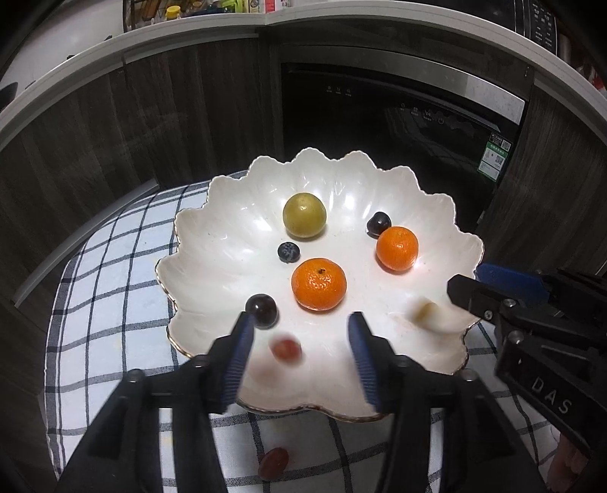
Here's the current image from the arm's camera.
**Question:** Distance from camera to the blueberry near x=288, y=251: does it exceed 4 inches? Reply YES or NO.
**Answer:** YES

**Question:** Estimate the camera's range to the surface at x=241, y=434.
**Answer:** roughly 5.6 inches

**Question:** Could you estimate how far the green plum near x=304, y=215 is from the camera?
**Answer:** roughly 9.4 inches

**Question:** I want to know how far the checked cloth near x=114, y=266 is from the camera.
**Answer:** roughly 9.6 inches

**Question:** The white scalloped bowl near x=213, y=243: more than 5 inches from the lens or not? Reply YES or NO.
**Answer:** YES

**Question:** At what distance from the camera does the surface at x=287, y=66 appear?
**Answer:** roughly 18.9 inches

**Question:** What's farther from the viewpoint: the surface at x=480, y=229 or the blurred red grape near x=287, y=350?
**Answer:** the surface at x=480, y=229

